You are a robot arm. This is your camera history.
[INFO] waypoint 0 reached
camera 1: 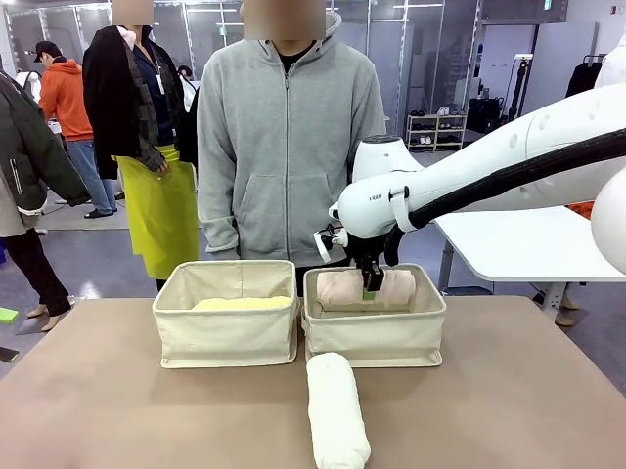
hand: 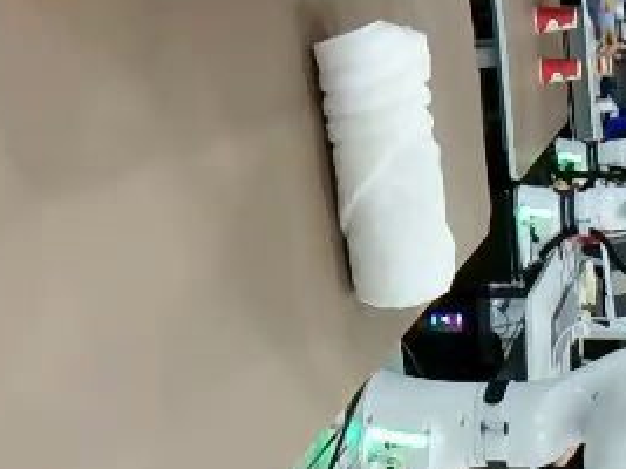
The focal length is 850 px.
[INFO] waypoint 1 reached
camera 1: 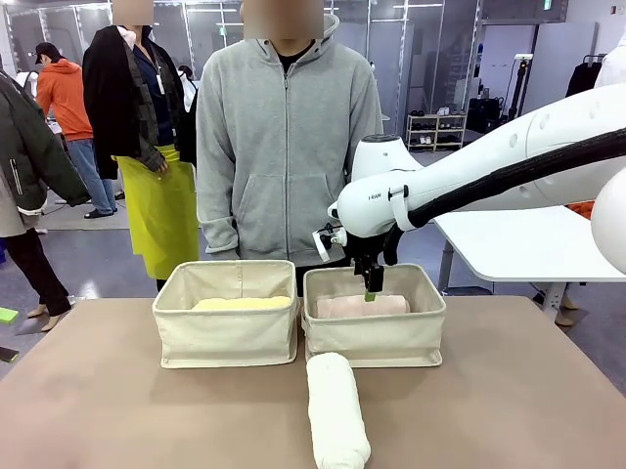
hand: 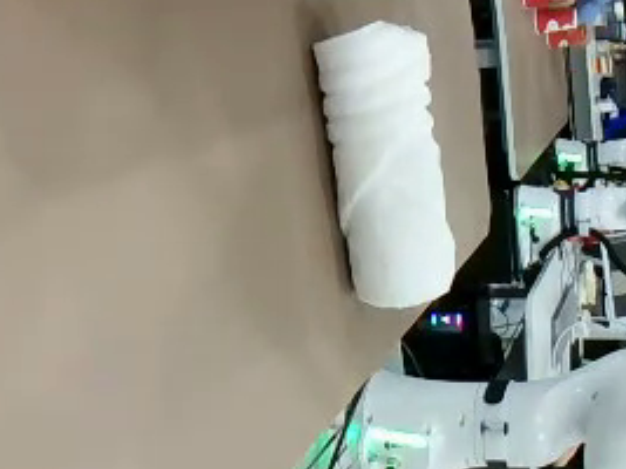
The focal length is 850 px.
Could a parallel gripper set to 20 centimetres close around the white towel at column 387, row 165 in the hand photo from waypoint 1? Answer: Yes.
